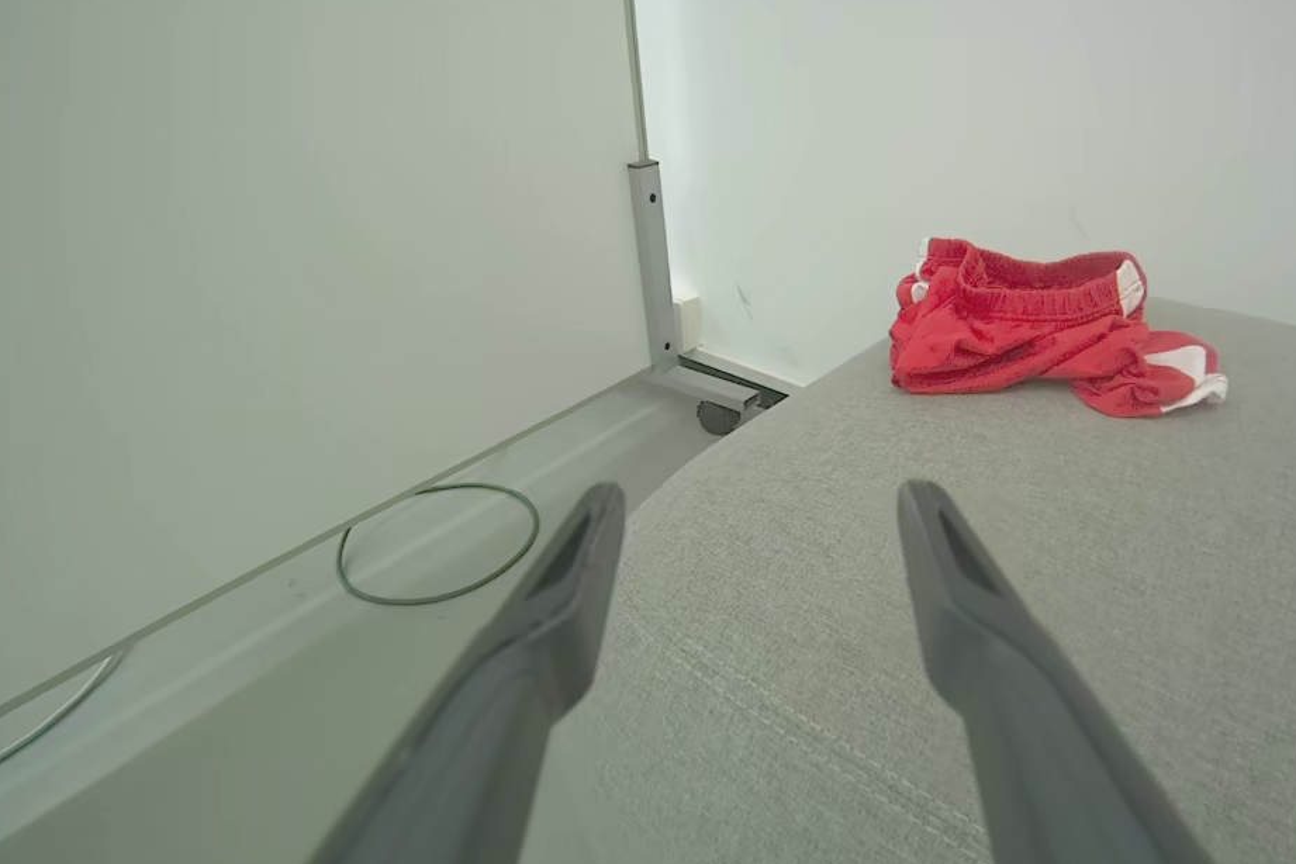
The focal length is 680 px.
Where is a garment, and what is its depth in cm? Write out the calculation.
Pixel: (1042, 332)
Edge pixels: (898, 317), (1201, 341)
Size in the image = sqrt((1201 - 898)^2 + (341 - 317)^2) = 304 px
Physical size: about 17.9 cm
Distance = focal length * physical size / size in the image = 680 * 17.9 / 304 = 40.0 cm
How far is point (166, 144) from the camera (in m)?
0.530
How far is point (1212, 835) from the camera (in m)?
0.195
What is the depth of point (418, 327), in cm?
74.6
